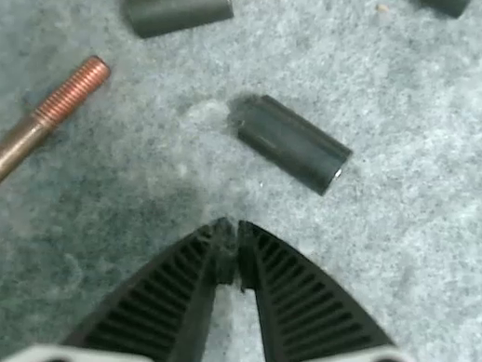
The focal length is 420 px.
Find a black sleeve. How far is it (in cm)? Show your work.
Location: (290, 142)
Endpoints: (273, 161), (303, 117)
Size in pixels = sqrt((303 - 273)^2 + (161 - 117)^2) = 53 px
Physical size: about 1.7 cm
Depth = focal length * physical size / size in pixels = 420 * 1.7 / 53 = 13.5 cm
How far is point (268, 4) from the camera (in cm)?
15.4
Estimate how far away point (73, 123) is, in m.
0.15
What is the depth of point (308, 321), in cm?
9.0
